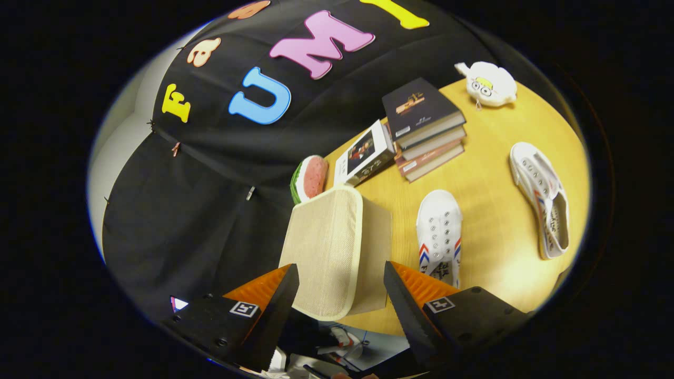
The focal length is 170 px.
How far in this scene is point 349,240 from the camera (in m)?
0.26

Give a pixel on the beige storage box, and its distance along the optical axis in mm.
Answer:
(337, 247), 257 mm

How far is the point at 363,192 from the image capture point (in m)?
0.54

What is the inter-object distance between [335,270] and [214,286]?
0.98 meters

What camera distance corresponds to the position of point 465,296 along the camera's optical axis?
0.06 meters

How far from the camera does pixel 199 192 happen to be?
81.4cm

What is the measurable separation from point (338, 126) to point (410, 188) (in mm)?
559

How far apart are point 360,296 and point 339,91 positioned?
802mm

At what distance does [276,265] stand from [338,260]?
966 millimetres

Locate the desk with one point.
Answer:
(495, 210)

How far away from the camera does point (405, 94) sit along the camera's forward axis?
391 millimetres

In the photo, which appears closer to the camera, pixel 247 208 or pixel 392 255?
pixel 392 255

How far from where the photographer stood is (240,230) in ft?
3.11

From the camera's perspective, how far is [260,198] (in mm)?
1128

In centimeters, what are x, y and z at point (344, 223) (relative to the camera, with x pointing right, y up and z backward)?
(0.3, -5.0, -27.2)

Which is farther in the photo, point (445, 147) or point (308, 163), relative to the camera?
point (308, 163)

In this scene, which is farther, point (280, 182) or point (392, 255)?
point (280, 182)

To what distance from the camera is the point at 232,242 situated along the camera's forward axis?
880 mm

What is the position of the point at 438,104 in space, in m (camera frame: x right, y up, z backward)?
(0.208, 0.227, -0.278)
